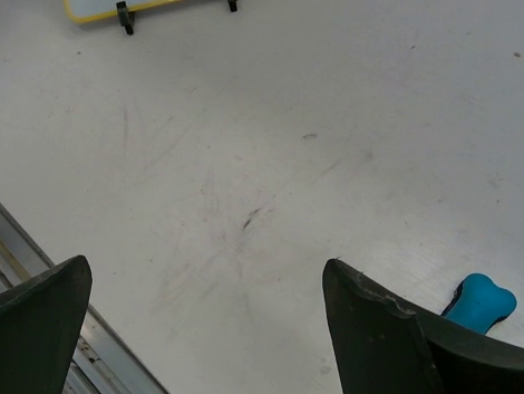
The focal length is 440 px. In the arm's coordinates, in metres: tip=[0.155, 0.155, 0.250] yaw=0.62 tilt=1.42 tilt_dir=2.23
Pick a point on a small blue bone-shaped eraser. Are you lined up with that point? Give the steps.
Small blue bone-shaped eraser: at (483, 304)
Where the gripper would land if lowered straight down: (276, 385)
Gap right in the picture ≈ 0.161 m
Gap up in the picture ≈ 0.051 m
Picture right, in the arm's axes = (cos(yaw), sin(yaw)) = (cos(0.62), sin(0.62)) = (0.814, 0.581)
Picture up, in the arm's axes = (-sin(yaw), cos(yaw)) = (-0.581, 0.814)
Move = gap right × picture right + gap up × picture up = 0.161 × (0.814, 0.581) + 0.051 × (-0.581, 0.814) = (0.101, 0.135) m
New position = tip + move = (0.155, 0.155) + (0.101, 0.135) = (0.256, 0.290) m
Distance to move = √(0.101² + 0.135²) = 0.169 m
Lined up (within 0.02 m)? 0.169 ≥ 0.02, so no
